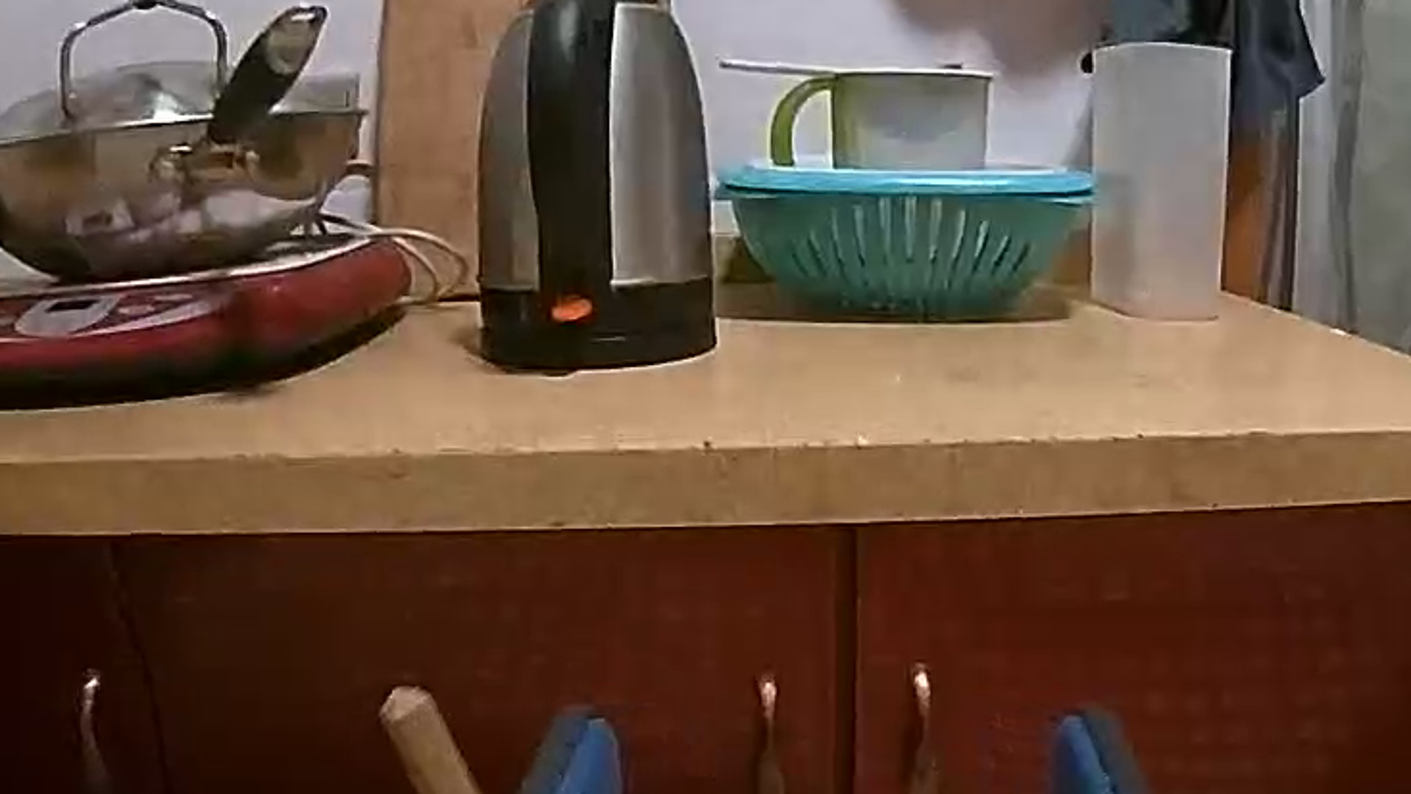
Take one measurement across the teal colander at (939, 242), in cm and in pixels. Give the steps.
Physical size ≈ 22.8 cm
Opposite edges: (744, 240), (1059, 244)
Size in pixels = sqrt((1059 - 744)^2 + (244 - 240)^2) = 315 px
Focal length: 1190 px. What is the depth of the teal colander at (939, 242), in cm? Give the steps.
Depth = focal length * physical size / size in pixels = 1190 * 22.8 / 315 = 86.1 cm
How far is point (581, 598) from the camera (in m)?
0.547
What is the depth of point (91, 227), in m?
0.648
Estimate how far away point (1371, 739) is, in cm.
62.7
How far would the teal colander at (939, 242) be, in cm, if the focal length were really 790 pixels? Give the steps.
Depth = focal length * physical size / size in pixels = 790 * 22.8 / 315 = 57.2 cm
